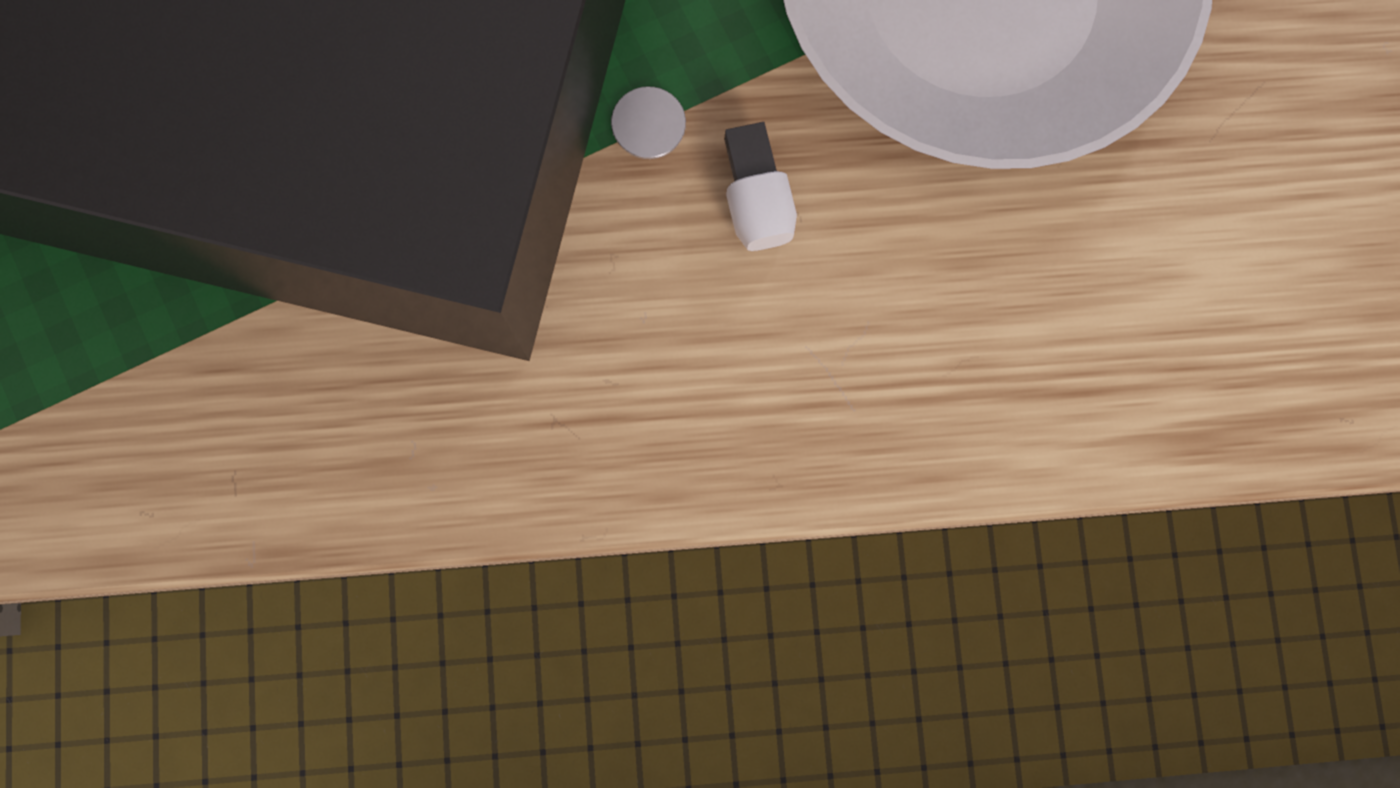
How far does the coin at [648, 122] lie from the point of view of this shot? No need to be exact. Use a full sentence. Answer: The coin at [648, 122] appears at a camera distance of 40cm.
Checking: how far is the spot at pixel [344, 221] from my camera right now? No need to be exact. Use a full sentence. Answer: The spot at pixel [344, 221] appears at a camera distance of 32cm.
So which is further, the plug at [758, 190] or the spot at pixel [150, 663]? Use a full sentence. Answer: Of the pair the plug at [758, 190] and the spot at pixel [150, 663], the one farther out is the spot at pixel [150, 663].
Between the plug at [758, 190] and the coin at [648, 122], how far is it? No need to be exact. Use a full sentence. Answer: The coin at [648, 122] and the plug at [758, 190] sit about 5cm from each other.
